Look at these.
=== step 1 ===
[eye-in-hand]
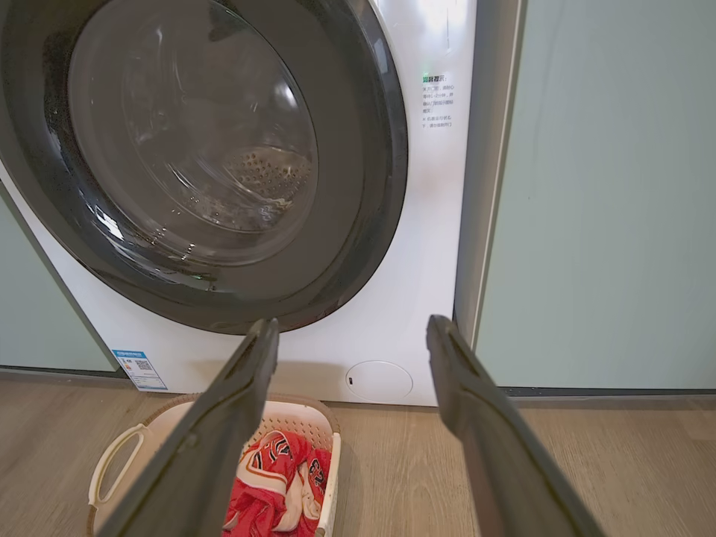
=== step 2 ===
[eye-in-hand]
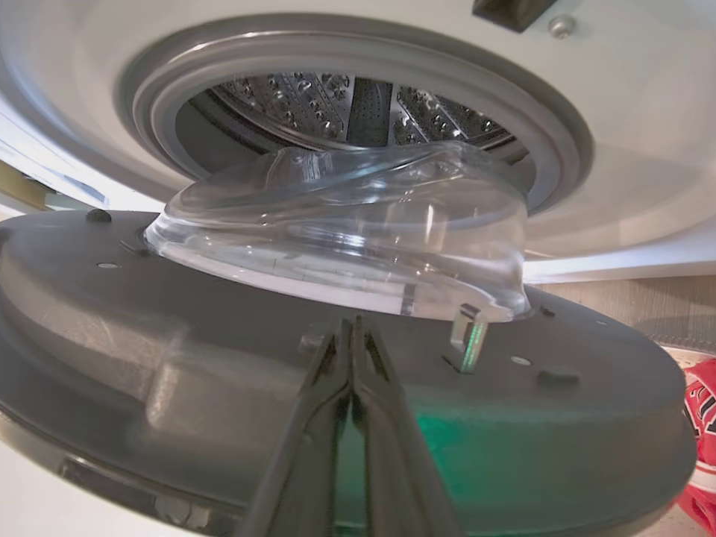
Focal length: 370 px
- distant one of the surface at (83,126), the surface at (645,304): the surface at (645,304)
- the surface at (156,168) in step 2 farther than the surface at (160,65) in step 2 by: 138 mm
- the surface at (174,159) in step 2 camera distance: 270 mm
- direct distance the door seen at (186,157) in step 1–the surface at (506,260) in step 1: 422 mm
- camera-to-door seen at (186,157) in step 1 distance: 450 mm
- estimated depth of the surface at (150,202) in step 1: 489 mm
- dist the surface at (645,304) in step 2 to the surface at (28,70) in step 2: 593 mm
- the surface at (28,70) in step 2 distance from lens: 184 mm
